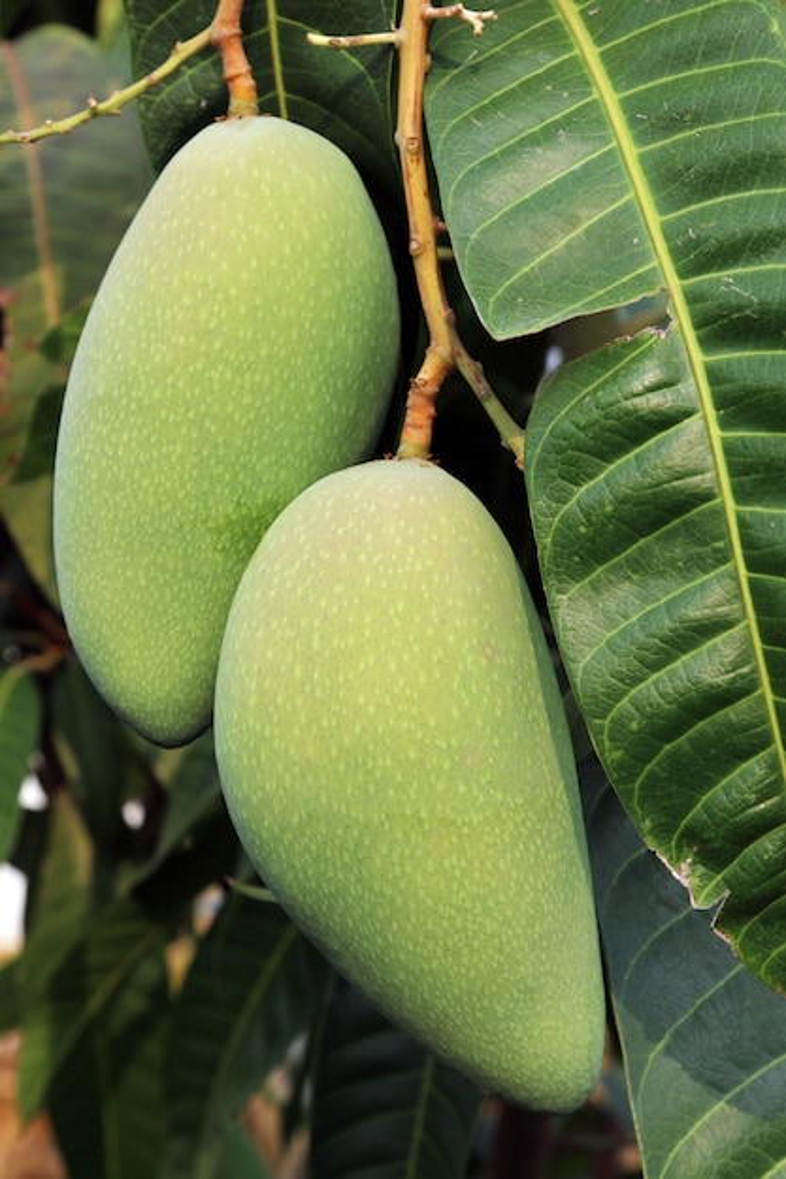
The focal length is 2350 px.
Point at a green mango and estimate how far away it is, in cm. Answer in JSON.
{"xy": [419, 776], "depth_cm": 41.1}
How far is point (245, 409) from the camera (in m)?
0.438
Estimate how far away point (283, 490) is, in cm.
44.3
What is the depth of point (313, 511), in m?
0.429
